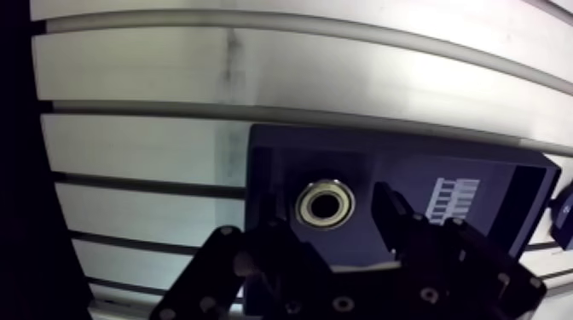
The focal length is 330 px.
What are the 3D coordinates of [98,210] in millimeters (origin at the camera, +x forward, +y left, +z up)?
(200, 120, -32)

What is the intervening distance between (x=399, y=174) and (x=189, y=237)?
14.0 centimetres

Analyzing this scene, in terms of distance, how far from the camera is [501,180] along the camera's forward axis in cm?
18.8

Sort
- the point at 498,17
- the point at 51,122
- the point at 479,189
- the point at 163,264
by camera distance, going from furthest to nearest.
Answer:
the point at 163,264
the point at 479,189
the point at 51,122
the point at 498,17

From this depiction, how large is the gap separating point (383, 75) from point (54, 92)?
191mm

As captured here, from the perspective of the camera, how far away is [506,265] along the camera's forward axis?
96mm

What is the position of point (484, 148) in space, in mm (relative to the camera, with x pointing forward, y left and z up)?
(171, -130, 9)

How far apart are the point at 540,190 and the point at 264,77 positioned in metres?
0.196

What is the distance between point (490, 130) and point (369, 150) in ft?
0.328

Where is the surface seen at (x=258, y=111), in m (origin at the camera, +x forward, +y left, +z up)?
(0.175, 0.008, 0.028)

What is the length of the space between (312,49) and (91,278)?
0.244 m

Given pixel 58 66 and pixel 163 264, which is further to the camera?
pixel 163 264

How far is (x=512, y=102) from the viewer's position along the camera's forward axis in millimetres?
170

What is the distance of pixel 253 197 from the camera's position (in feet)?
0.548

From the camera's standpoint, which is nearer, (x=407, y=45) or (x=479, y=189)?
(x=407, y=45)

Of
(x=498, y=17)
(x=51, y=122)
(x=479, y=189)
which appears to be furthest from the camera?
(x=479, y=189)

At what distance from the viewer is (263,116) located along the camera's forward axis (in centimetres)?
17.6

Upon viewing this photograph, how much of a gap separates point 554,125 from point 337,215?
0.185 meters

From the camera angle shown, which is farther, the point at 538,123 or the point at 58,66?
the point at 538,123

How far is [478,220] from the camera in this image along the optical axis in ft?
0.667

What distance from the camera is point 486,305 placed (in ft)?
0.283

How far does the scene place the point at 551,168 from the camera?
160mm

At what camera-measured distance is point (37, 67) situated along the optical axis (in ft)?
0.503
